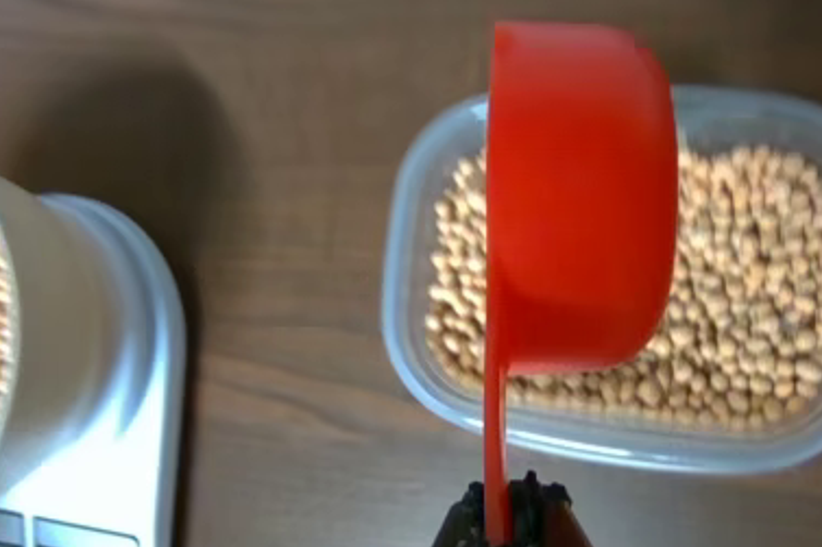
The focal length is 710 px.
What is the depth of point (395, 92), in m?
0.331
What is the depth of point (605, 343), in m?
0.102
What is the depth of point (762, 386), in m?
0.229
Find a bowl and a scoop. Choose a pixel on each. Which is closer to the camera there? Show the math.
Bowl: pixel (724, 116), depth: about 22.5 cm
Scoop: pixel (578, 138), depth: about 9.9 cm
Comparison: 9.9 < 22.5
Closer: scoop
